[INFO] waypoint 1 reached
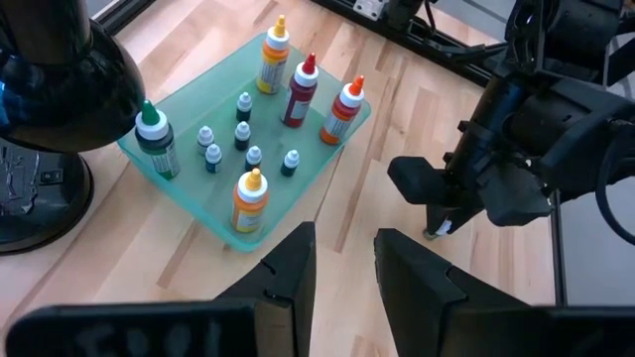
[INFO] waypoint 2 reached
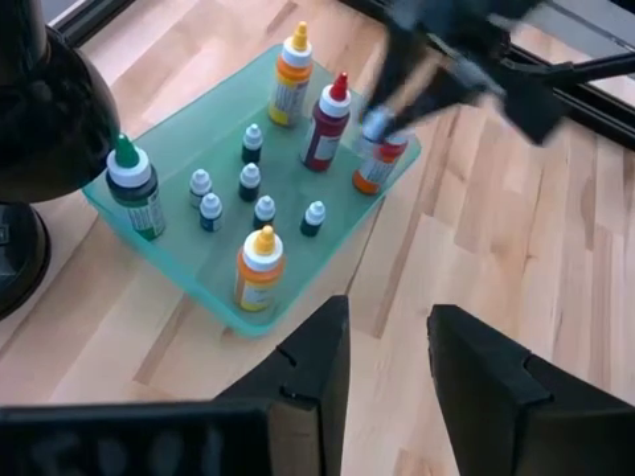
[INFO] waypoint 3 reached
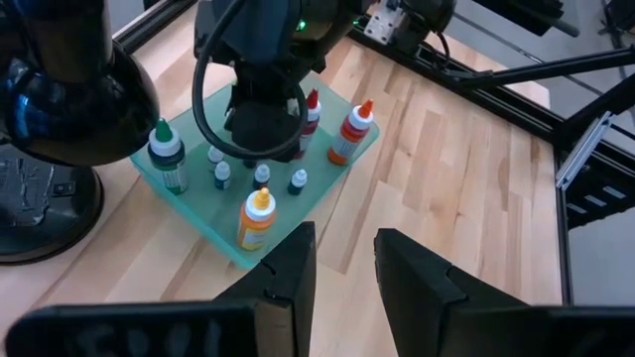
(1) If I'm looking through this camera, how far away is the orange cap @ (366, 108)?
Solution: 38.5 cm
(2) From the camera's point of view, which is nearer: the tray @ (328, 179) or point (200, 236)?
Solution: point (200, 236)
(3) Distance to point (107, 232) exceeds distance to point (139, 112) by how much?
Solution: 5.2 cm
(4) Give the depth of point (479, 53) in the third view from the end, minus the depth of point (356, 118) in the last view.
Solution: 19.6 cm
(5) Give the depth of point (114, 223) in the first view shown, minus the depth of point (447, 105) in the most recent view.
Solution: -26.7 cm
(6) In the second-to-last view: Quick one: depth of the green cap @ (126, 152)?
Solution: 30.4 cm
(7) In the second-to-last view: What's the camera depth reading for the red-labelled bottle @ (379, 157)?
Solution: 41.1 cm
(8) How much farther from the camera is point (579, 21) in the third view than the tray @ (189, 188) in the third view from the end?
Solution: 43.2 cm
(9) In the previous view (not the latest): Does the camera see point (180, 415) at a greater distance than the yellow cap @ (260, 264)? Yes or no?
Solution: no
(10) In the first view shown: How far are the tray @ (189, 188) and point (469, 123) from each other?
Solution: 32.2 cm
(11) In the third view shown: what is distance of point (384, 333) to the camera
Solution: 37.3 cm
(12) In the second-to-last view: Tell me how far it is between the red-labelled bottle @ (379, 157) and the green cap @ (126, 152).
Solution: 21.8 cm
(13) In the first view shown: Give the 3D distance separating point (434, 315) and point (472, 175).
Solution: 30.4 cm
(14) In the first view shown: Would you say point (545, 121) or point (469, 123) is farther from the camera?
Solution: point (469, 123)
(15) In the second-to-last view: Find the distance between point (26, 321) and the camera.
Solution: 34.2 cm
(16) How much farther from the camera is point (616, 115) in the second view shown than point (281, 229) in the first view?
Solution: 22.6 cm
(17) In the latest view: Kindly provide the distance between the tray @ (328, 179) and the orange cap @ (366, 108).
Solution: 11.7 cm
